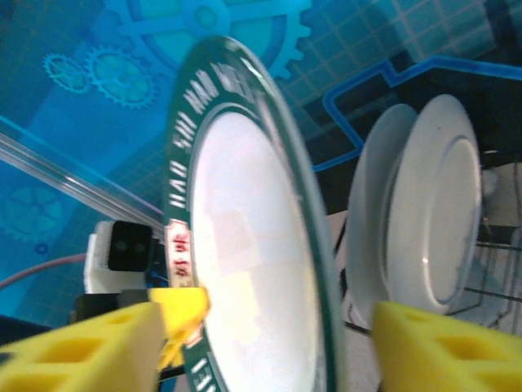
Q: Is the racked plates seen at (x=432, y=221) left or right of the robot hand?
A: right
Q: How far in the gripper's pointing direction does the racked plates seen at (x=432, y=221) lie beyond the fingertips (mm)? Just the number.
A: 120
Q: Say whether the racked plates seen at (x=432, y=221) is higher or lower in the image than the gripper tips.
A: higher
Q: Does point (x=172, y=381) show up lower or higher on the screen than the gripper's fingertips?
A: lower
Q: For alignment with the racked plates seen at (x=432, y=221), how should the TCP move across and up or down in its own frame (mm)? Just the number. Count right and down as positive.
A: 115, 38
